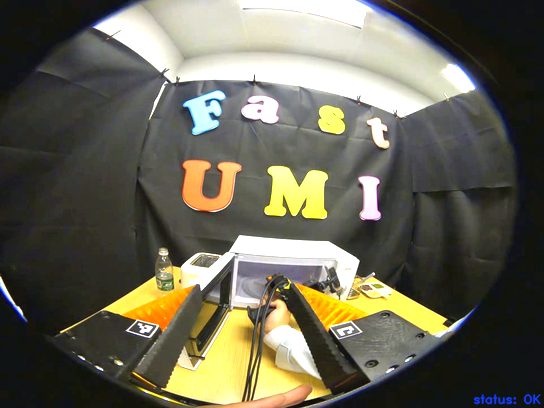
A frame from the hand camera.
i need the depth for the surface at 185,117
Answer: Approximately 87.1 cm.
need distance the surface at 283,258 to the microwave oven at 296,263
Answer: Approximately 4.4 cm.
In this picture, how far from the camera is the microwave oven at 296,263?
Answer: Approximately 49.9 cm.
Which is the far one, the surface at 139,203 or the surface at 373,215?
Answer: The surface at 373,215.
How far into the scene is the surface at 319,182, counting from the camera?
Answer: Approximately 99.1 cm.
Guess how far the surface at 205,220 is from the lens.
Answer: Approximately 86.5 cm.
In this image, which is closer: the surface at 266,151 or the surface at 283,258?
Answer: The surface at 283,258.
